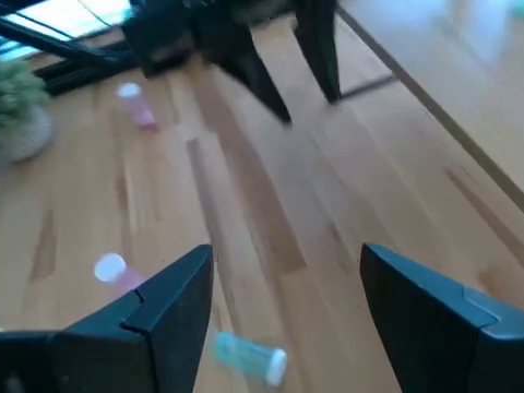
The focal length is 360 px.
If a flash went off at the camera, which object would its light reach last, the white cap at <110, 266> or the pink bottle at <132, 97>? the pink bottle
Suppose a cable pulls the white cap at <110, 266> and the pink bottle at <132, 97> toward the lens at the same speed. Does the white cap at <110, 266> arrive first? yes
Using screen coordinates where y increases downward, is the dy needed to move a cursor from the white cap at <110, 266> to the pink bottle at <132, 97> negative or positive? negative
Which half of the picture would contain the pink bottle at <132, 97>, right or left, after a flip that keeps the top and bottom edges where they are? right
